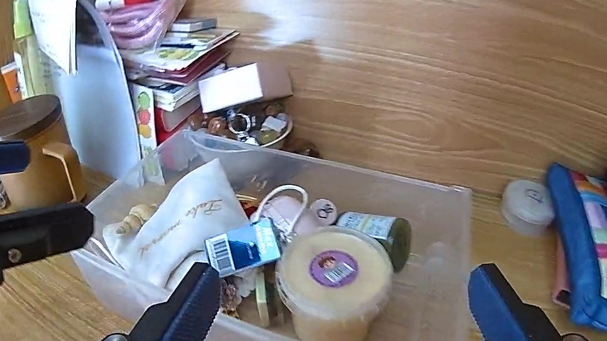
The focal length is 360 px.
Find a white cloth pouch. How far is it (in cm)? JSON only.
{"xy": [184, 225], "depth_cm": 22.5}
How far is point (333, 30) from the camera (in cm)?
35.7
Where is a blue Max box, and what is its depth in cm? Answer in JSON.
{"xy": [243, 246], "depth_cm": 21.8}
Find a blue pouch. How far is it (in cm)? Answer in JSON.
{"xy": [602, 255], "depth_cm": 23.5}
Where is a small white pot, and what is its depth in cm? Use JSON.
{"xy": [525, 205], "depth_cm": 34.9}
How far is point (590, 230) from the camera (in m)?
0.258
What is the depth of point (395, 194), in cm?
28.5
